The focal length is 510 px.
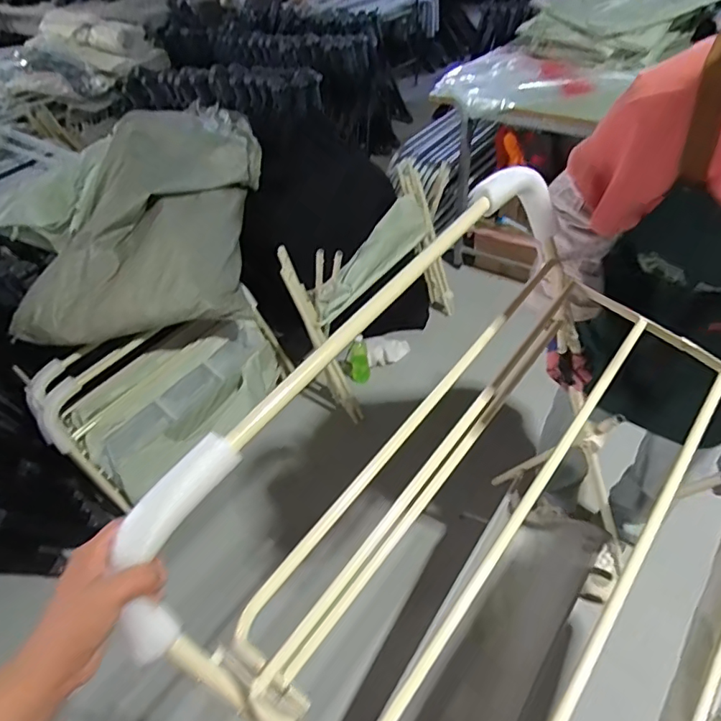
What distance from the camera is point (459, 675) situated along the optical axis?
1.133 metres

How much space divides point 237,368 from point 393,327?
2.226 feet

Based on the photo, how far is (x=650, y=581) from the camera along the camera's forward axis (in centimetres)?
123.4

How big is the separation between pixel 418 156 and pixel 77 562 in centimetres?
233.2

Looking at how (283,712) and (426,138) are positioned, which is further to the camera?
(426,138)

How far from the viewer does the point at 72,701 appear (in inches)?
48.01

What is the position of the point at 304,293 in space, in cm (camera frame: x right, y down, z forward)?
(-18.0, -21.4, 164.0)

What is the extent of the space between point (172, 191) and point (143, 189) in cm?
8.6

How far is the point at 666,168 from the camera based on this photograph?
2.120 ft

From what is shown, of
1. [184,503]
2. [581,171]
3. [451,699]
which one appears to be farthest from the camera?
[451,699]

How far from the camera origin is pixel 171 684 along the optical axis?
4.171 ft

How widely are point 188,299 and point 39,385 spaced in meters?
0.481

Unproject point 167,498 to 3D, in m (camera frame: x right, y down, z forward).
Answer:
(-0.156, 0.111, 0.417)

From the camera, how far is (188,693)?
126.4cm

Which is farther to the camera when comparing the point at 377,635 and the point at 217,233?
the point at 217,233

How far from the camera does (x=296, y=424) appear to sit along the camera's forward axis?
1756 millimetres

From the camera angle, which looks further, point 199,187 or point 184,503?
point 199,187

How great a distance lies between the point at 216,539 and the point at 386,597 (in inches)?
21.62

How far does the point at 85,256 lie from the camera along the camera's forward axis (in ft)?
4.709

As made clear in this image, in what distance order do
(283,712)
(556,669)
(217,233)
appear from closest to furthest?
1. (283,712)
2. (556,669)
3. (217,233)

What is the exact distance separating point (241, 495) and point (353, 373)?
0.607 metres

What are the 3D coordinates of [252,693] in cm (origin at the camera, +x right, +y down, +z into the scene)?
(-11.0, 33.8, 52.3)

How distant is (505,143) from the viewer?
2069 mm
